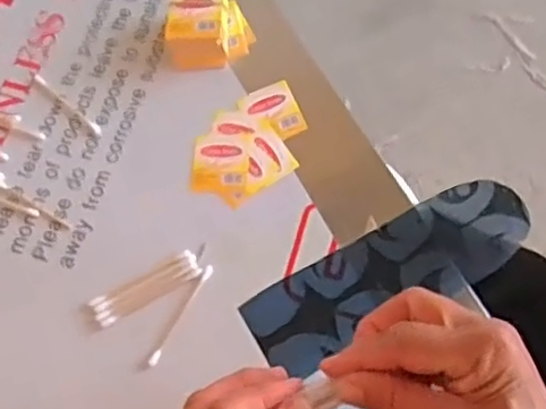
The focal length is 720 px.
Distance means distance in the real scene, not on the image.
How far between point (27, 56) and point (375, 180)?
279mm

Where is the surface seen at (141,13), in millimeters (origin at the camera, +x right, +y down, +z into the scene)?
(-102, -148, 547)

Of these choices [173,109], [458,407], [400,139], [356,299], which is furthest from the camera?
[400,139]

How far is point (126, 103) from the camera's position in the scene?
1.703 ft

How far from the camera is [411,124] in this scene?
3.220 ft

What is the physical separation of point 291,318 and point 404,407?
0.13 metres

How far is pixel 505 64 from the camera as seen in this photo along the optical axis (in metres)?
1.02

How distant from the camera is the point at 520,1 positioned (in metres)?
1.04

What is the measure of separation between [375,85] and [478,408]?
0.75 meters

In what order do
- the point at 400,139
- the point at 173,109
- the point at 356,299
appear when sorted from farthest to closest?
1. the point at 400,139
2. the point at 173,109
3. the point at 356,299

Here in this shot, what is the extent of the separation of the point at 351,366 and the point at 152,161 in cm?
22.1

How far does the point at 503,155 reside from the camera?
3.114 ft

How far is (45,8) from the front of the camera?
55.3 cm

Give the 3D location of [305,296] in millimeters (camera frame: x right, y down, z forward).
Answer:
(21, 58, 460)

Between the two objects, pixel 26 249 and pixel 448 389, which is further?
pixel 26 249

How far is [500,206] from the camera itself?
470 mm

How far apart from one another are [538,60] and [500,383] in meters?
0.81

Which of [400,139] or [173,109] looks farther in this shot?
[400,139]

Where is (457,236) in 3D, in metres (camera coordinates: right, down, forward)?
(0.117, 0.020, 0.457)

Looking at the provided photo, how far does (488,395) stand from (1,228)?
1.101 feet

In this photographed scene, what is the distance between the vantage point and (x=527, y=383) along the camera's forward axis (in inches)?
12.56

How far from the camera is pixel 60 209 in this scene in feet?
1.61

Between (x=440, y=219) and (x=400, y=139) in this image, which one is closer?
(x=440, y=219)
